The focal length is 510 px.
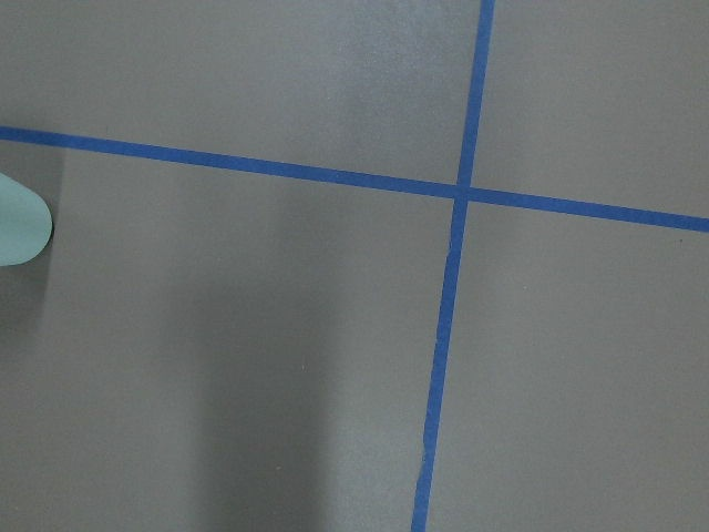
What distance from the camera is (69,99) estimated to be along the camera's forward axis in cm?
38.4

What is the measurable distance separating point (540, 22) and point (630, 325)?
0.762 ft

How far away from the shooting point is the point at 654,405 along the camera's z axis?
36.6 cm

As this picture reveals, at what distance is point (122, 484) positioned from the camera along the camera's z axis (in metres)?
0.370

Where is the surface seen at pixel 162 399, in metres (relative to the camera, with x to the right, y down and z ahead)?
(-0.140, 0.099, 0.372)

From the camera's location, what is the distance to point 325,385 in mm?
371

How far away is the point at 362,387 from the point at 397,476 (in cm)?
6.8

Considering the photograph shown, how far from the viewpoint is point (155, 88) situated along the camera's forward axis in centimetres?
38.3

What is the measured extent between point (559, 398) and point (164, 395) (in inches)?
11.27

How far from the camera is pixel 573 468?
14.37 inches

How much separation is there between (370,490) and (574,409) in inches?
6.20

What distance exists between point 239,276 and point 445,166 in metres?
0.172

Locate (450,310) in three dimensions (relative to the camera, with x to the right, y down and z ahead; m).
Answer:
(0.070, 0.034, 0.372)

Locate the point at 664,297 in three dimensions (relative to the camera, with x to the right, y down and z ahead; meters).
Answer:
(0.224, 0.024, 0.369)

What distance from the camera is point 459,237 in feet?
1.228

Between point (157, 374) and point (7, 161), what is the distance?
197 millimetres

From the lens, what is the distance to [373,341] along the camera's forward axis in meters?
0.372

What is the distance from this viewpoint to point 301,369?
0.372 m
